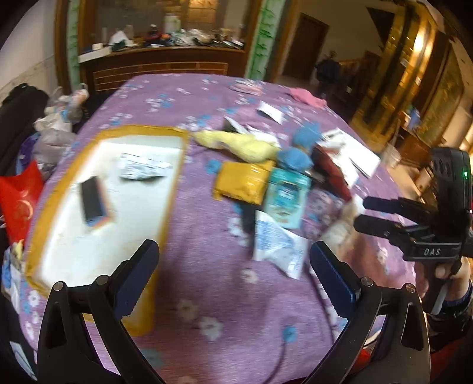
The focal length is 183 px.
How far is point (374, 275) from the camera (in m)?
0.207
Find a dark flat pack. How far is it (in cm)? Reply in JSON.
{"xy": [93, 201], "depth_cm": 18.9}
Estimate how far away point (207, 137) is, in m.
0.301
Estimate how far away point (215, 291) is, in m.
0.179
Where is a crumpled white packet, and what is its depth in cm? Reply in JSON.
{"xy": [142, 168], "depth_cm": 25.4}
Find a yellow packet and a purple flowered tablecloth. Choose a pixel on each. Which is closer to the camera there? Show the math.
Yellow packet: at (242, 183), depth ~ 23.8 cm
Purple flowered tablecloth: at (207, 295), depth ~ 17.4 cm
Compare the depths: 17.4 < 23.8
Closer to the camera: purple flowered tablecloth
